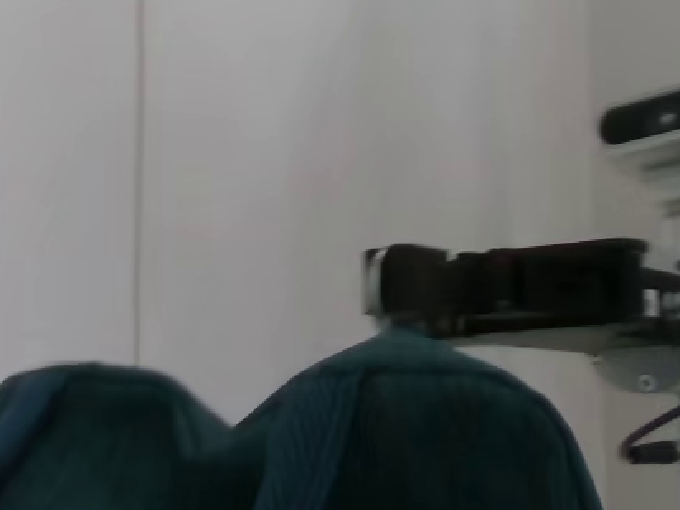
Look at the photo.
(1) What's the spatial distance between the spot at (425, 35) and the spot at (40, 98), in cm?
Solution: 56.7 centimeters
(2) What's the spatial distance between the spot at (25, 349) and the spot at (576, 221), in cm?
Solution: 108.8 centimeters
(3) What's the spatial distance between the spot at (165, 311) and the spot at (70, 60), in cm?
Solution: 18.0 centimeters
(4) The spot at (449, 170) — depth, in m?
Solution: 1.128 meters
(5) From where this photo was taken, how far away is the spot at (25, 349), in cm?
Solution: 59.9 centimeters
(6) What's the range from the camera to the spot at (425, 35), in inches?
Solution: 43.1 inches
